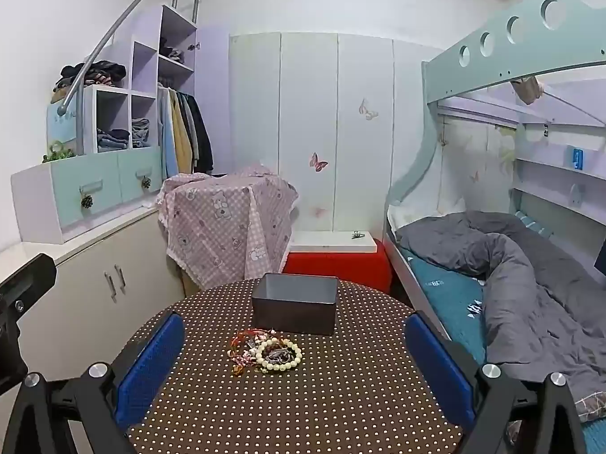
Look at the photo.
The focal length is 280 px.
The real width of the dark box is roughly 0.14 meters.
